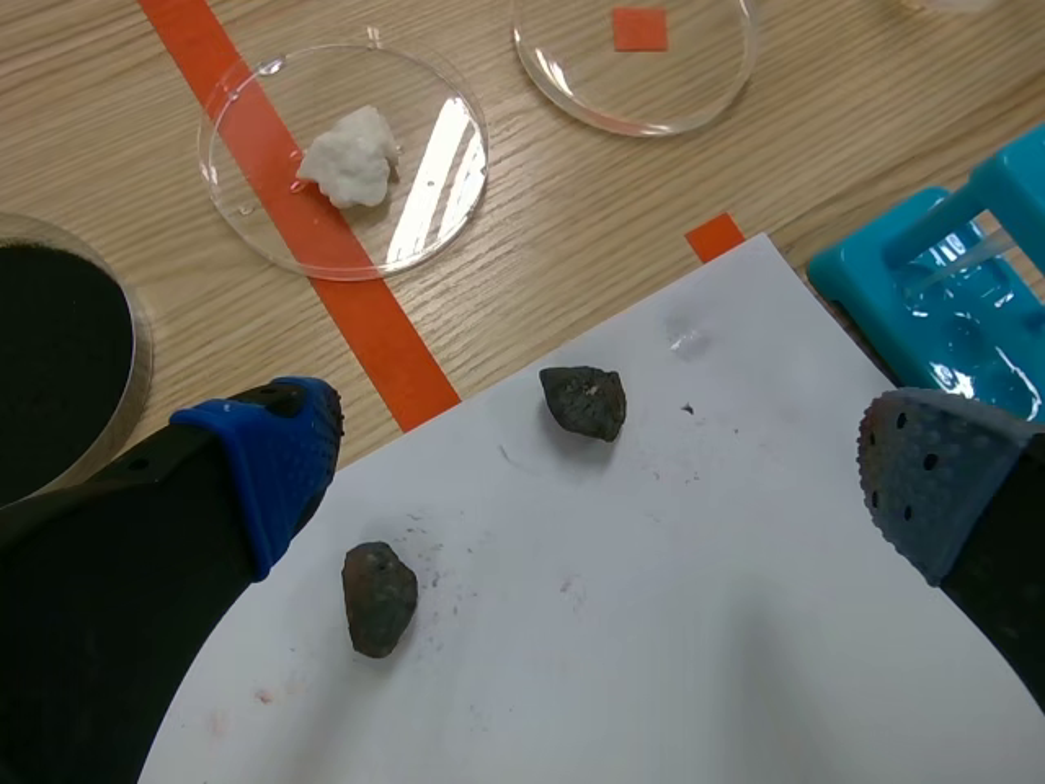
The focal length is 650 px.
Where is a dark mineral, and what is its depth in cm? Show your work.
Location: (379, 583)
Edges: (375, 542), (387, 654)
Size in pixels = √((387 − 375)² + (654 − 542)²) = 113 px
Physical size ≈ 2.8 cm
Depth = focal length × physical size / size in pixels = 650 × 2.8 / 113 = 16.1 cm
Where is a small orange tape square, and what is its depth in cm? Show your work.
Location: (640, 28)
Edges: (614, 29), (667, 29)
Size in pixels = 667 − 614 = 53 px
Physical size ≈ 2.0 cm
Depth = focal length × physical size / size in pixels = 650 × 2.0 / 53 = 24.5 cm
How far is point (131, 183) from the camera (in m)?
0.202
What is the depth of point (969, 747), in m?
0.189
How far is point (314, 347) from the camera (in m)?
0.196
